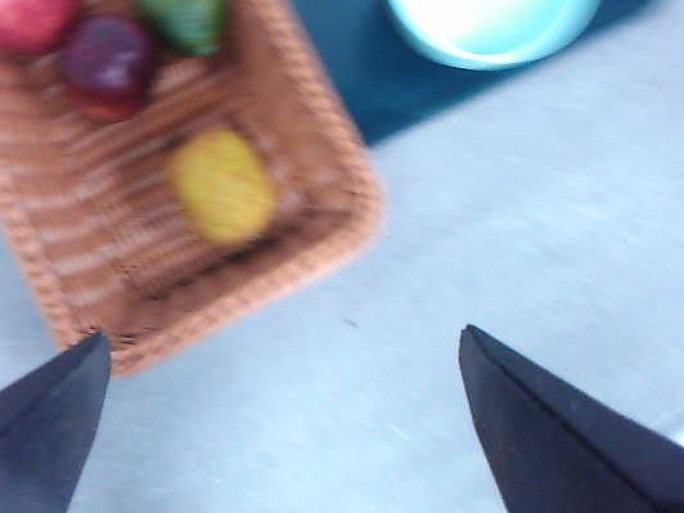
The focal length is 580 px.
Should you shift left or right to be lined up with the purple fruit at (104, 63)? left
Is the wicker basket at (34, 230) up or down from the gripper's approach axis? down
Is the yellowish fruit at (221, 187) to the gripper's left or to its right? left
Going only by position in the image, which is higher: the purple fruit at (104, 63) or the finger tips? the purple fruit at (104, 63)
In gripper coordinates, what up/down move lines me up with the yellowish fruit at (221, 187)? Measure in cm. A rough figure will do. down 4
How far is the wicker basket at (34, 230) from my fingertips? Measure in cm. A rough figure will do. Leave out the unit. 25
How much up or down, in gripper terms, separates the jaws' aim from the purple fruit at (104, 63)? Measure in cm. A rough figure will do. up 3
